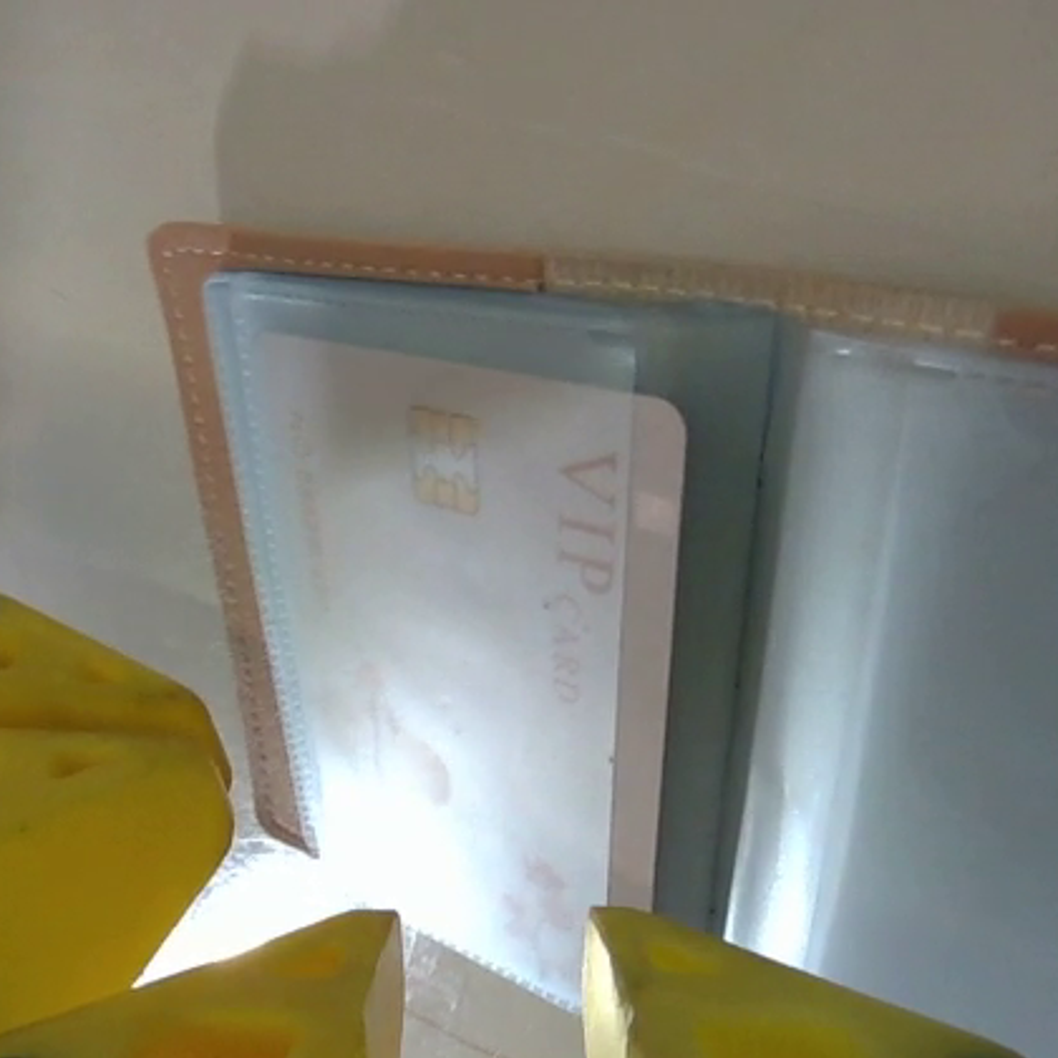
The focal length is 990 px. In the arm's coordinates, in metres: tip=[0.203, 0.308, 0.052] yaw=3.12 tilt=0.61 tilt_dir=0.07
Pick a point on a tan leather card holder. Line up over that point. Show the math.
Tan leather card holder: pixel (222, 505)
Where the gripper would land: (613, 823)
Gap right in the picture ≈ -0.074 m
Gap up in the picture ≈ 0.015 m
Picture right, in the arm's axes = (cos(yaw), sin(yaw)) = (cos(3.12), sin(3.12)) = (-1.000, 0.022)
Picture up, in the arm's axes = (-sin(yaw), cos(yaw)) = (-0.022, -1.000)
Move = gap right × picture right + gap up × picture up = -0.074 × (-1.000, 0.022) + 0.015 × (-0.022, -1.000) = (0.074, -0.017) m
New position = tip + move = (0.203, 0.308) + (0.074, -0.017) = (0.277, 0.291) m
Distance to move = √(0.074² + (-0.017)²) = 0.076 m
Already lined up (within 0.02 m)? 0.076 ≥ 0.02, so no
